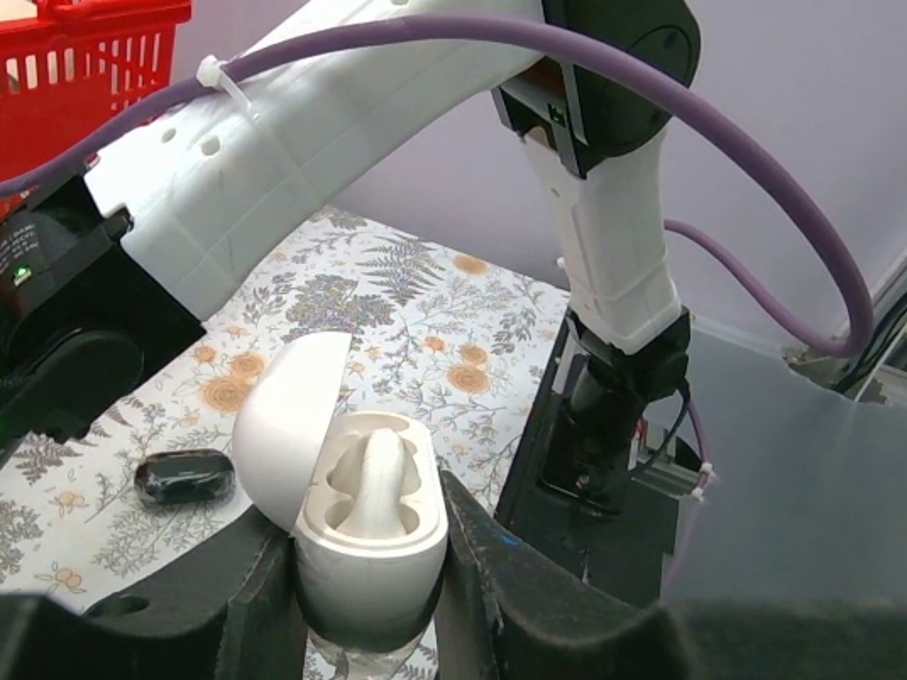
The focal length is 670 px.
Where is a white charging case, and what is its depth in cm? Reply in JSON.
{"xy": [366, 586], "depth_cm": 9.5}
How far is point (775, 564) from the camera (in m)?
0.524
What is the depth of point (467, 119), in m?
0.761
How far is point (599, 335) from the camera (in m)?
0.482
